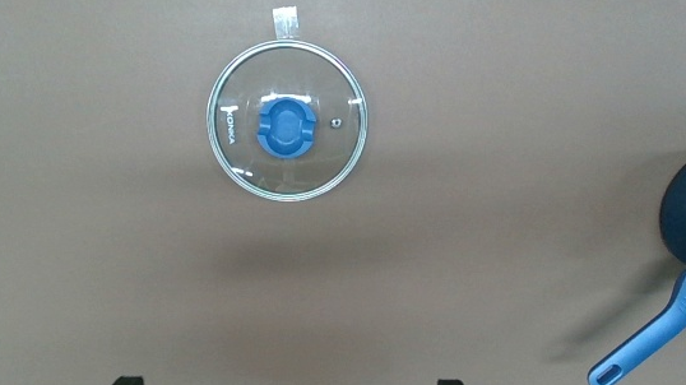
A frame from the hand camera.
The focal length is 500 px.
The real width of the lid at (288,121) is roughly 17.1 cm.
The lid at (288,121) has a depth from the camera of 48.6 cm.
